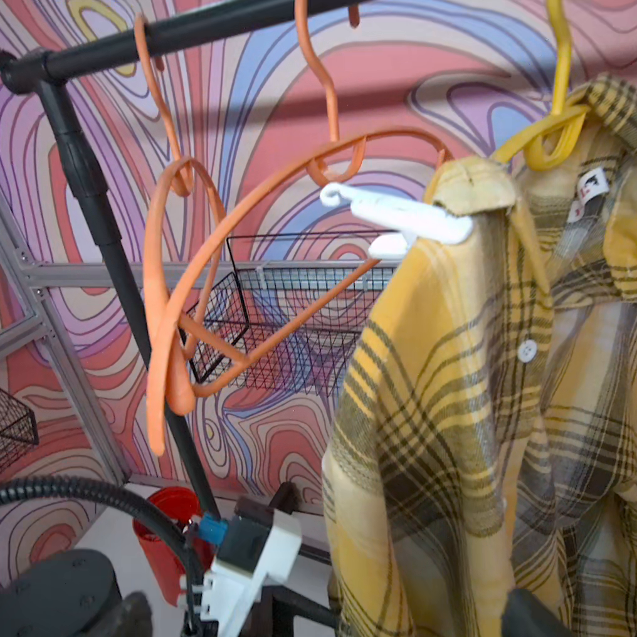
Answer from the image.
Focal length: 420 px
To reach the horizontal middle of the picture, the yellow plaid shirt at (487,478) must slide left.
Vertical direction of the white clothespin at (421,220) from the yellow plaid shirt at (487,478) in the frame: up
The sideways direction that takes the gripper toward the white clothespin at (421,220) is right.
